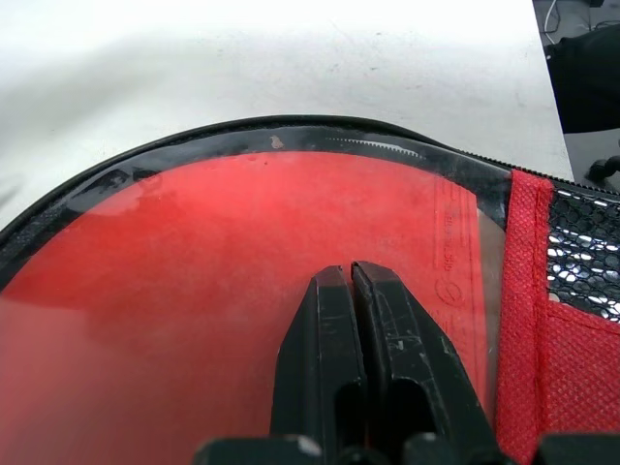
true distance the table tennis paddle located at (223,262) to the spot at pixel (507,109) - 6 in
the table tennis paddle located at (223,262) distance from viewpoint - 5 in
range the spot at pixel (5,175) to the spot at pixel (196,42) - 5 in
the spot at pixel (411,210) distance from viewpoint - 5 in
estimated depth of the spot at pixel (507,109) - 7 in
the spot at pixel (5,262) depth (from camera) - 5 in
